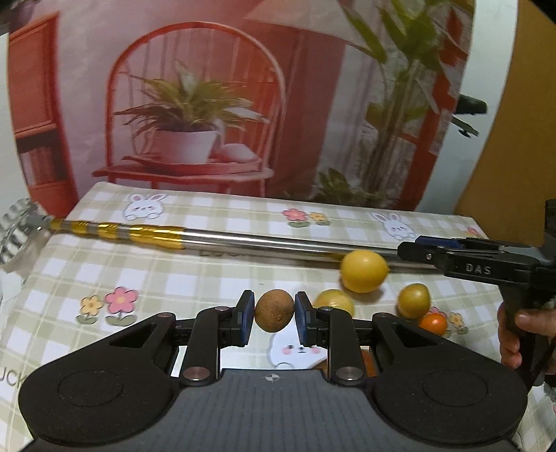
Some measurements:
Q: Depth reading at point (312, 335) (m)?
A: 0.098 meters
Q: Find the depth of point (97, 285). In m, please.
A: 0.275 meters
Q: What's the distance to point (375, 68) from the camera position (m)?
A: 0.514 meters
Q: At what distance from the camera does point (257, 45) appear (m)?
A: 0.461 meters
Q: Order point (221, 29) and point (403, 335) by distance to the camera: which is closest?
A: point (403, 335)
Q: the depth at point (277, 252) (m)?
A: 0.355 meters
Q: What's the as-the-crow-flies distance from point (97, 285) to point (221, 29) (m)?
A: 0.546 meters
